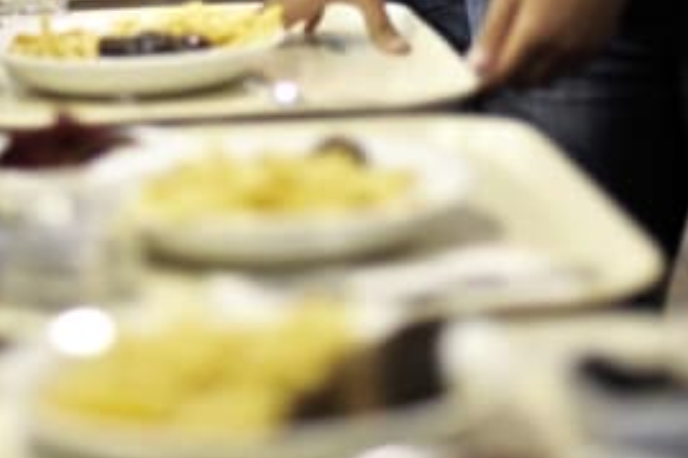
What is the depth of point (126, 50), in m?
2.07
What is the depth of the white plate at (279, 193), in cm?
146.7
